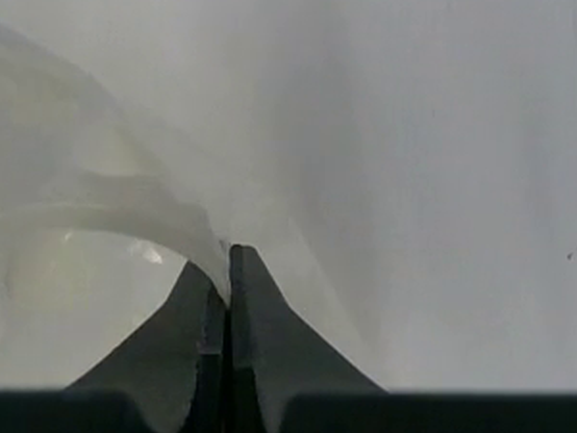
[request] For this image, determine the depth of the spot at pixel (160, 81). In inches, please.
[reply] about 18.7 in
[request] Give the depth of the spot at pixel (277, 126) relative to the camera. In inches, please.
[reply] about 18.4 in
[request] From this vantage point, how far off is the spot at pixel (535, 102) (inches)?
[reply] about 18.2 in
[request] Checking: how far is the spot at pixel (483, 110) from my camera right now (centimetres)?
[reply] about 46.3 cm
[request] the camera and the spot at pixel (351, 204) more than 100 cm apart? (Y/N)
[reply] N
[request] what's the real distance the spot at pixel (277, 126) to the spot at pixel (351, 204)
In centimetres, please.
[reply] about 6.6 cm
